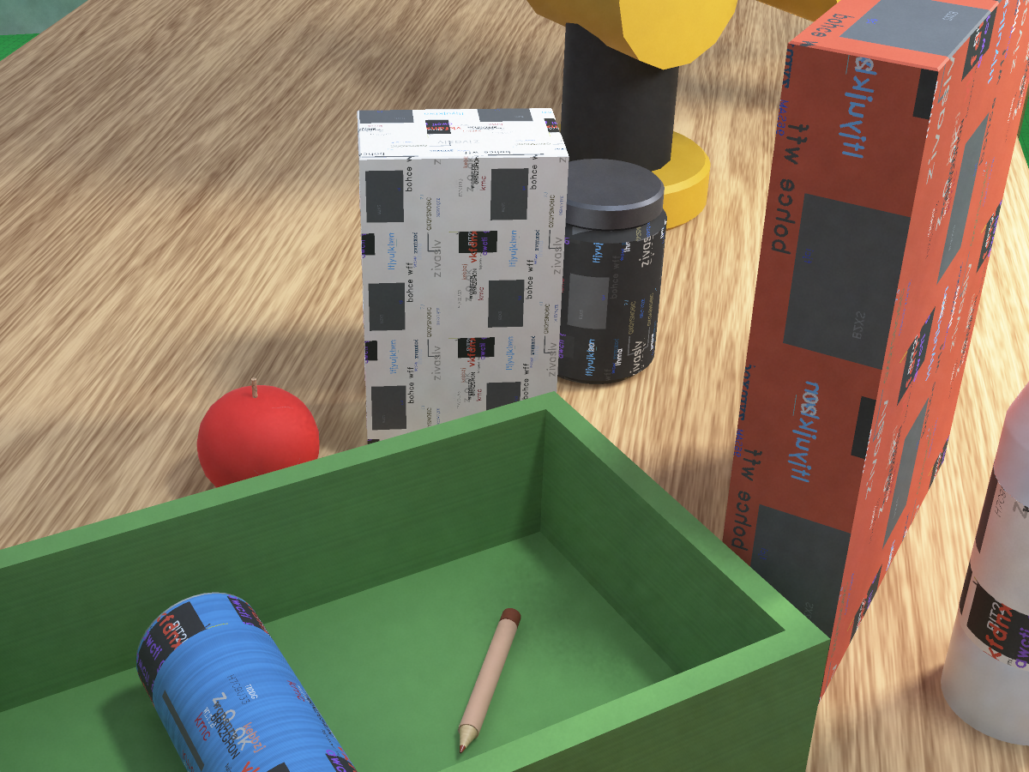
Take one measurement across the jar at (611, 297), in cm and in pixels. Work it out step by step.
Real size: about 12.8 cm
Edge pixels: (607, 383), (619, 160)
Apparent size = sqrt((619 - 607)^2 + (383 - 160)^2) = 223 px
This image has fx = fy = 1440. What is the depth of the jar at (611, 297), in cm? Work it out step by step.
Distance = focal length * real size / apparent size = 1440 * 12.8 / 223 = 82.7 cm
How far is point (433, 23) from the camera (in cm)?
140.4
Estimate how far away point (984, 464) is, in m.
0.783
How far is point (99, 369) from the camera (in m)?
0.840
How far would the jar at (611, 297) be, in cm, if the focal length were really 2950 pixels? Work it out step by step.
Distance = focal length * real size / apparent size = 2950 * 12.8 / 223 = 169.3 cm
